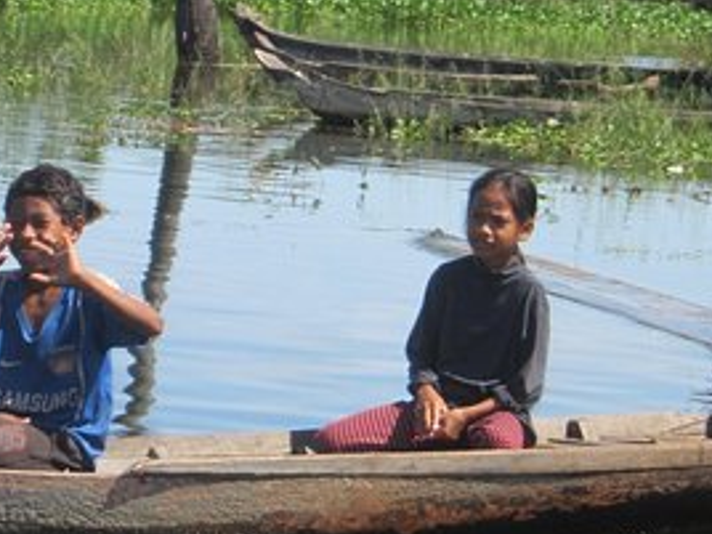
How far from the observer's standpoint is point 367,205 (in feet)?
50.5

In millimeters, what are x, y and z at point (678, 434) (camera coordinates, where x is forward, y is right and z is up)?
(7822, 1026, -533)

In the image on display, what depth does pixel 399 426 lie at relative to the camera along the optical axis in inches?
280

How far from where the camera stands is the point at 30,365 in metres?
6.41

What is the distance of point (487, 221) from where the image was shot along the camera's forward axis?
22.6 feet

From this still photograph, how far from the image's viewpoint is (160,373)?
30.2 ft

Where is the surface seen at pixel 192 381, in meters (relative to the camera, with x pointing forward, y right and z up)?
(9.05, -0.61, -0.42)

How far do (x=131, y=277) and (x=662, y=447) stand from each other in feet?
16.2

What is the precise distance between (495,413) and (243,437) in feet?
2.44

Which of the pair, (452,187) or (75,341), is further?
(452,187)

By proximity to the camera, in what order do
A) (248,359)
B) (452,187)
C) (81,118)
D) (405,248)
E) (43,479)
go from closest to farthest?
(43,479)
(248,359)
(405,248)
(452,187)
(81,118)

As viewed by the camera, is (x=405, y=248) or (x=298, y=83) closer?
(x=405, y=248)

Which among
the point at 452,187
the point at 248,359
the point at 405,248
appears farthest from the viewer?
the point at 452,187

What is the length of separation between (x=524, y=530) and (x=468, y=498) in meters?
0.28

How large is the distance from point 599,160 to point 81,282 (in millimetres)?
13330

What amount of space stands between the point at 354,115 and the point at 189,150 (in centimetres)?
337

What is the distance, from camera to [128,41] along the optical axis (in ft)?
105

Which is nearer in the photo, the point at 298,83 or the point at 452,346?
the point at 452,346

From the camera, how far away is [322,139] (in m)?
20.7

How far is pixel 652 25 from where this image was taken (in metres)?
41.4

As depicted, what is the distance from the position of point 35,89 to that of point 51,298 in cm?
1674

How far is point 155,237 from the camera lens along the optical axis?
511 inches

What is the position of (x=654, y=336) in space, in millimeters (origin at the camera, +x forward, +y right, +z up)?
(10765, 1306, -303)
